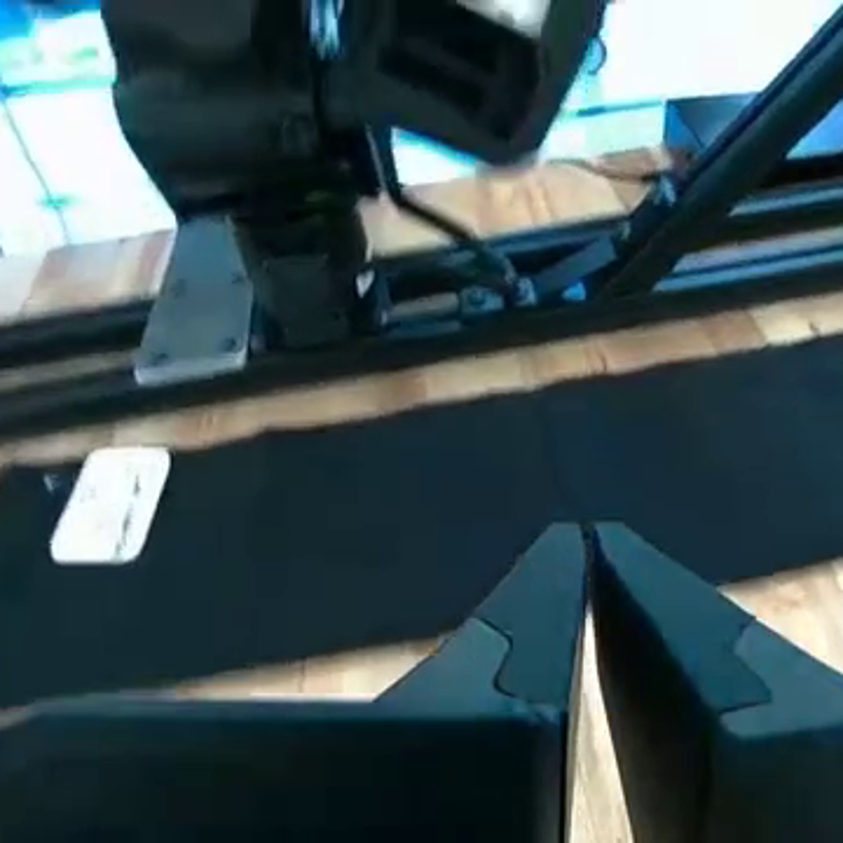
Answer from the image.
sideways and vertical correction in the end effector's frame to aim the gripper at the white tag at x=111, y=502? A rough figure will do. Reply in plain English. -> Move the gripper 18 centimetres left and 8 centimetres down.
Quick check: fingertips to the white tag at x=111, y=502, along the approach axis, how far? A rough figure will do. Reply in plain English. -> About 19 centimetres along the axis.
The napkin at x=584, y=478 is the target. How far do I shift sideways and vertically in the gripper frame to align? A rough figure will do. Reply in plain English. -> To line the gripper up with the napkin at x=584, y=478 in its own frame, it should move 2 centimetres right and 7 centimetres down.
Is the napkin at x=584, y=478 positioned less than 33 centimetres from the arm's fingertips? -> yes
